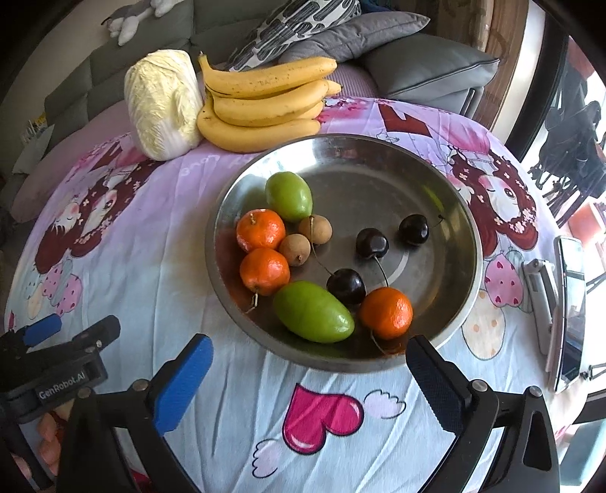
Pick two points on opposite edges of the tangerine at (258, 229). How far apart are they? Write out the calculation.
Actual span ≈ 3.9 cm
Edges: (236, 232), (284, 227)
Span in the image = √((284 − 236)² + (232 − 227)²) = 48 px
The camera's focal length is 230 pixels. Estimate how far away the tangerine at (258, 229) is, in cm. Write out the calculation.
Distance from the camera = focal length × actual span ÷ span in the image = 230 × 3.9 ÷ 48 = 18.7 cm
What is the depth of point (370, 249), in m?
0.181
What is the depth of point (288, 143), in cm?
22.4
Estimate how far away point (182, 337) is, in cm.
16.3
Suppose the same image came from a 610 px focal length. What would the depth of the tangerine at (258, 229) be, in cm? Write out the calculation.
Distance from the camera = focal length × actual span ÷ span in the image = 610 × 3.9 ÷ 48 = 49.6 cm
